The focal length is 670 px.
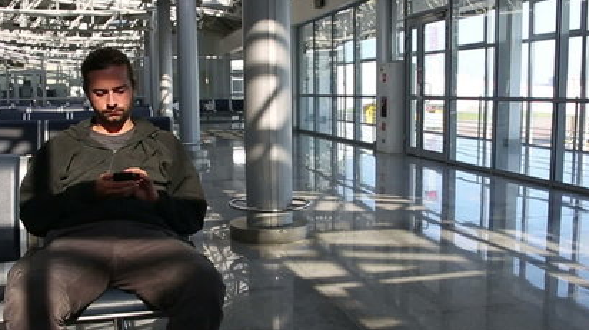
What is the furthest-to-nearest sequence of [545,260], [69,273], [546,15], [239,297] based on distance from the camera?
1. [546,15]
2. [545,260]
3. [239,297]
4. [69,273]

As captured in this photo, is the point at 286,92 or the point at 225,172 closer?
the point at 286,92

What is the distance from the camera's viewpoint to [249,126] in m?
6.21

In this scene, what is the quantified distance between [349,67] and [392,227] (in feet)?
41.7

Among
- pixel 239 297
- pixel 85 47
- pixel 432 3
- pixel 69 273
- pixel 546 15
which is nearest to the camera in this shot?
pixel 69 273

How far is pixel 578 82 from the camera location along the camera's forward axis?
952 cm

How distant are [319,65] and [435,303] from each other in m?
18.2

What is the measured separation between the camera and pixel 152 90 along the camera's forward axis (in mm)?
23323

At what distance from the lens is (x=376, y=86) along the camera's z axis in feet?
50.4

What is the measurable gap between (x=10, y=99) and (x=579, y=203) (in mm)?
19440

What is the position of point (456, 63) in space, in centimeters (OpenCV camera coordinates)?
(311, -195, 1288)

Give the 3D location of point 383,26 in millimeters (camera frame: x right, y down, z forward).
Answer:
(2021, -3135, 15191)

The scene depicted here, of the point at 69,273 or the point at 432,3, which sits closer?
the point at 69,273

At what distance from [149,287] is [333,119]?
18.1 metres

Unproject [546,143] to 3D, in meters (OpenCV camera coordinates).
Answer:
(5.82, -0.49, 15.46)

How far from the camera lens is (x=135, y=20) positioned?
110 feet

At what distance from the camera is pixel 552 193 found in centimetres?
920

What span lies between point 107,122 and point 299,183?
7.40 metres

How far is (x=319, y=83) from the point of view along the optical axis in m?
22.0

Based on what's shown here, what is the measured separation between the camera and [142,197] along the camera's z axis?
2.81 m

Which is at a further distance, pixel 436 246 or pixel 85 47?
pixel 85 47

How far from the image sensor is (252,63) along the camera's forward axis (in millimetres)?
6090

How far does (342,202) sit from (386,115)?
6.87 metres
